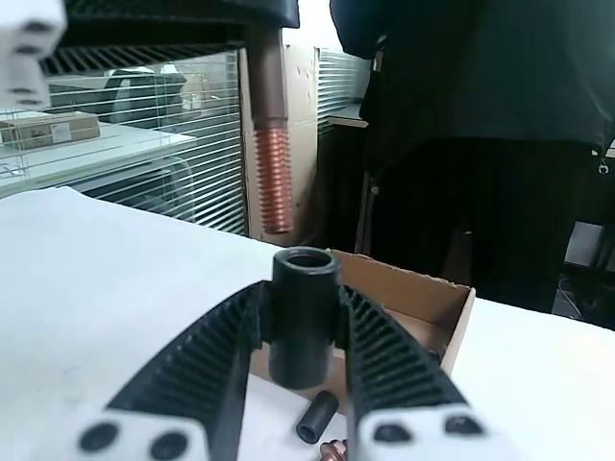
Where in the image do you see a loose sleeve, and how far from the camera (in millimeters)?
(317, 418), 300 millimeters

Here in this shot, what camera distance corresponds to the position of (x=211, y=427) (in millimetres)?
79

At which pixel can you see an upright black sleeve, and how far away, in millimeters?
[305, 331], 130 millimeters

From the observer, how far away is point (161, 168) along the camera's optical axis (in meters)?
0.952

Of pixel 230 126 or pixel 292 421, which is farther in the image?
pixel 230 126

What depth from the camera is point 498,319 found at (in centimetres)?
44.2

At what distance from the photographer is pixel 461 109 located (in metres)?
0.727

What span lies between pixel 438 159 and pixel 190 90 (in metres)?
0.582

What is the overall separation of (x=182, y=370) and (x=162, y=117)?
969mm

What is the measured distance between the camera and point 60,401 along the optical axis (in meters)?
0.317

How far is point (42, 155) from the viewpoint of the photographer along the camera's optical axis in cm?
78.8

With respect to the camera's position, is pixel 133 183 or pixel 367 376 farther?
pixel 133 183

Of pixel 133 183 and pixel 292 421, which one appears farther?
pixel 133 183

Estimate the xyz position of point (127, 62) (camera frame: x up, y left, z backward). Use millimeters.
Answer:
(47, 53, -121)

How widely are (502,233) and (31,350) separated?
0.769 metres

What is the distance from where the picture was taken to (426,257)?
917 mm

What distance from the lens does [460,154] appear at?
79.7cm

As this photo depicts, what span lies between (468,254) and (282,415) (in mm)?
751

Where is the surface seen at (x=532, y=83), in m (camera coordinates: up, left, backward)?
(0.233, -0.342, -0.686)
